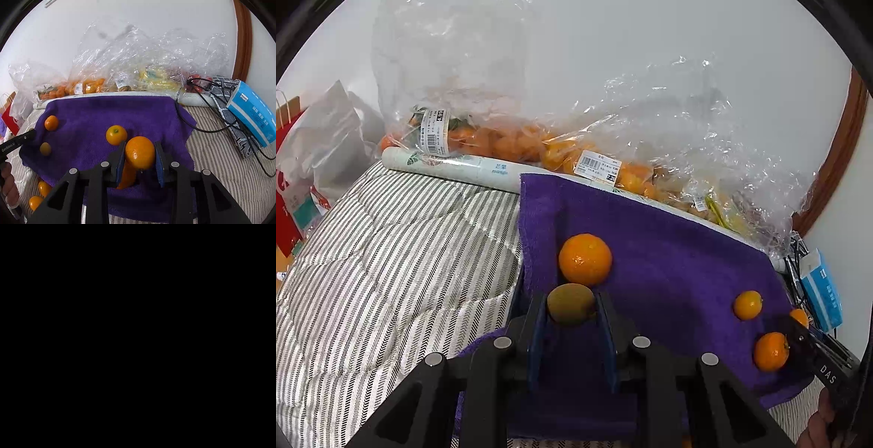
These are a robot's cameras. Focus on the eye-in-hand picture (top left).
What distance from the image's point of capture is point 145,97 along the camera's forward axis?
0.715 ft

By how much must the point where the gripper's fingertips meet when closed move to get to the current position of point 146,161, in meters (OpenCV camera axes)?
(0.005, 0.004, -0.038)

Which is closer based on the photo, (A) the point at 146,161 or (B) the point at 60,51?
(A) the point at 146,161

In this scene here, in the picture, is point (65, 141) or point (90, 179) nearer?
point (90, 179)

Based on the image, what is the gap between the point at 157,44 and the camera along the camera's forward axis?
228 millimetres

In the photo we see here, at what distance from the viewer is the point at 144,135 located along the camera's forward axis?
0.598 ft

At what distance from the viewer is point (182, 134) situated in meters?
0.142

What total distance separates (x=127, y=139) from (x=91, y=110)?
0.126m

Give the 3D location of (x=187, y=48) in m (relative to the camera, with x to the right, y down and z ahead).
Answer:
(0.127, -0.183, 0.217)

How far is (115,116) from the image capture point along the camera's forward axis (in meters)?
0.223

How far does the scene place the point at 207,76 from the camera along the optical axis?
241 mm

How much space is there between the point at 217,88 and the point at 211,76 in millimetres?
47

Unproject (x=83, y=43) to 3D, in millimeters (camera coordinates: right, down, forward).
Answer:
(-186, -242, 249)

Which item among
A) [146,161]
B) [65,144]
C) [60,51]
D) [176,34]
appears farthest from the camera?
[60,51]

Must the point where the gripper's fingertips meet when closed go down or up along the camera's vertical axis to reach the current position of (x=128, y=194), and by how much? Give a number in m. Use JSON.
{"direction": "down", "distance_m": 0.063}

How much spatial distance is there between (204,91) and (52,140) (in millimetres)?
383

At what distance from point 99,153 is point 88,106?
0.134 m

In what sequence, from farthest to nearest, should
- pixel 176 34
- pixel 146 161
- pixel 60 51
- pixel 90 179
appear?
pixel 60 51 → pixel 176 34 → pixel 146 161 → pixel 90 179

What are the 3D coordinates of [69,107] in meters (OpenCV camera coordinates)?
(-0.197, -0.026, 0.245)

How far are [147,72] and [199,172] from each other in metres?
0.243

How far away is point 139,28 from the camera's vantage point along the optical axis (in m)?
0.253

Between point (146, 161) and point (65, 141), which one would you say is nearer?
point (146, 161)

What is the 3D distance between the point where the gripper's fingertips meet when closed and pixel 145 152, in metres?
0.035

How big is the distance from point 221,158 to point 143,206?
0.148m

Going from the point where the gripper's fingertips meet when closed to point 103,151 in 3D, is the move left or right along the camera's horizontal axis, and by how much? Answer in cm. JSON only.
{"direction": "left", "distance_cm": 6.3}

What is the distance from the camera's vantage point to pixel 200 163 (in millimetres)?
138

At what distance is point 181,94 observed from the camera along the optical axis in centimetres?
21.1
